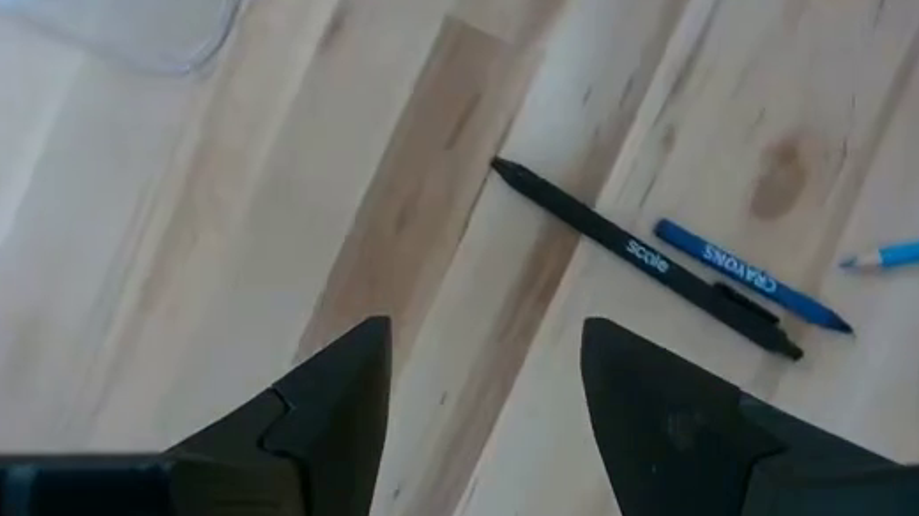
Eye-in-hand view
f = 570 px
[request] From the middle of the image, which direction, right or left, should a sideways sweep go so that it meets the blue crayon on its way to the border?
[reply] right
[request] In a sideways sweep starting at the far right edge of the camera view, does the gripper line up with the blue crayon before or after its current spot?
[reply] before
